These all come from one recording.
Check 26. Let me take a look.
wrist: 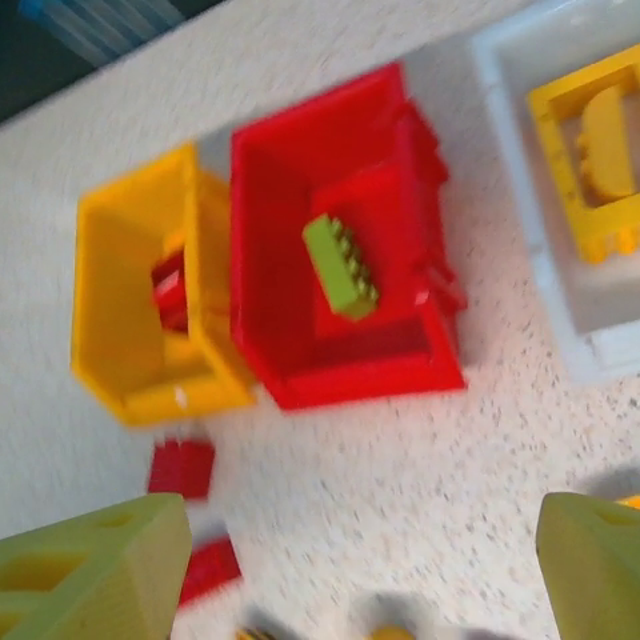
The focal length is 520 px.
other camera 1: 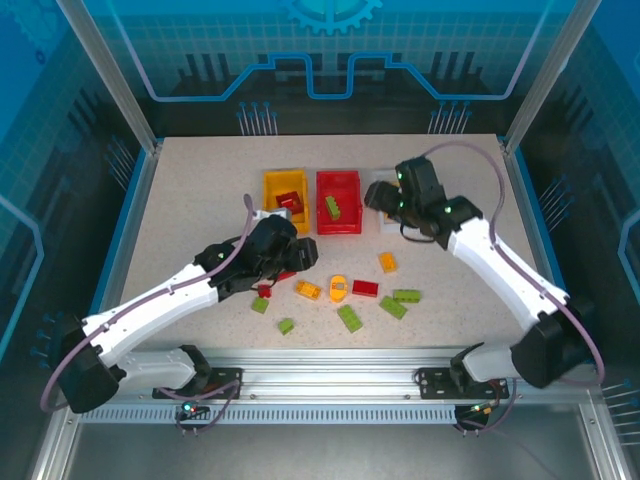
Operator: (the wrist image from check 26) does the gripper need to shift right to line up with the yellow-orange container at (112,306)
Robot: No.
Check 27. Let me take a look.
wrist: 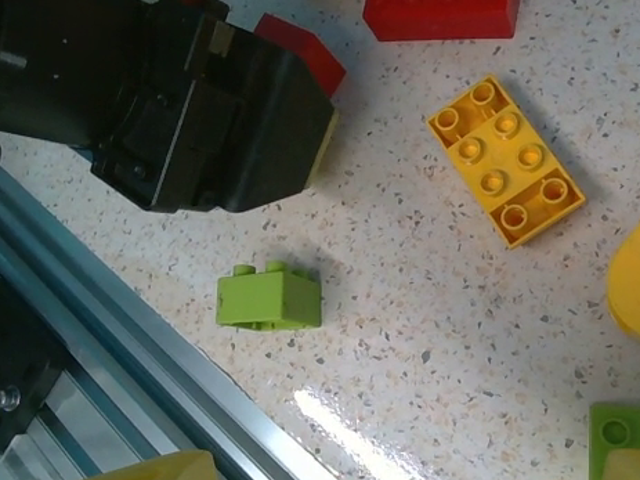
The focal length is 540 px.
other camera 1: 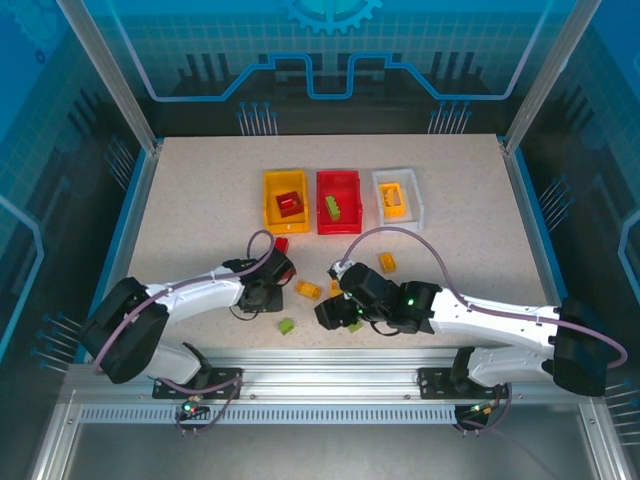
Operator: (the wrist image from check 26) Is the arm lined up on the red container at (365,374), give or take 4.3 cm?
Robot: No.
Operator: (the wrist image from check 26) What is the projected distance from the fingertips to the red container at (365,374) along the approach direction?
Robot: 18.3 cm.
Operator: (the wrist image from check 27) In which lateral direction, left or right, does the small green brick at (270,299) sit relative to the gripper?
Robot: Left.
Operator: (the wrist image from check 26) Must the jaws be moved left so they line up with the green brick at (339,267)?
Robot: Yes.
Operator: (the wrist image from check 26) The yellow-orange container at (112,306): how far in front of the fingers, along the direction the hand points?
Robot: 29.0 cm.
